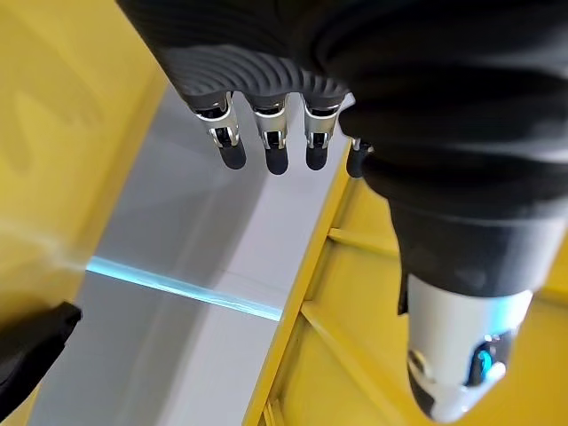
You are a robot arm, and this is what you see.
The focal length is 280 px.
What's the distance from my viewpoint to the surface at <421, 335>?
Approx. 73 millimetres.
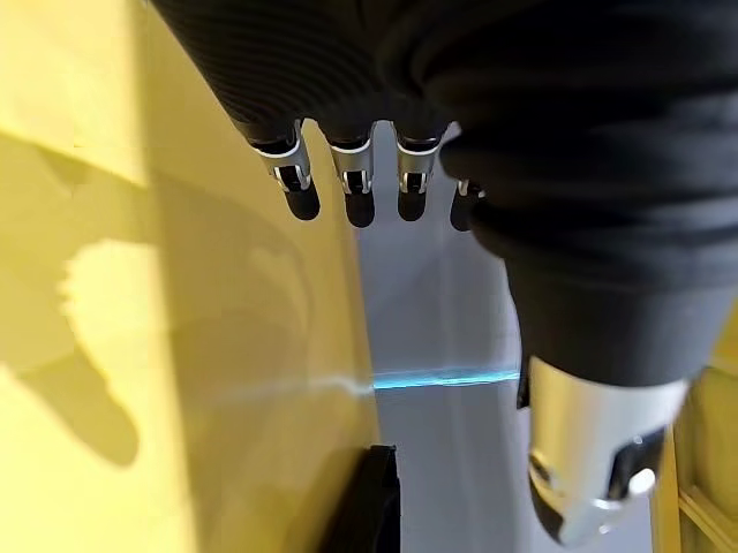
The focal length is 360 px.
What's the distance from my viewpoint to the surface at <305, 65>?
Approx. 73 millimetres.
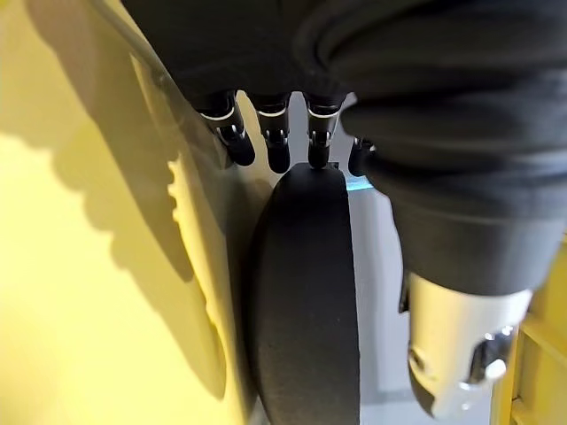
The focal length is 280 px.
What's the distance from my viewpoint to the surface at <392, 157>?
Approx. 60 millimetres.
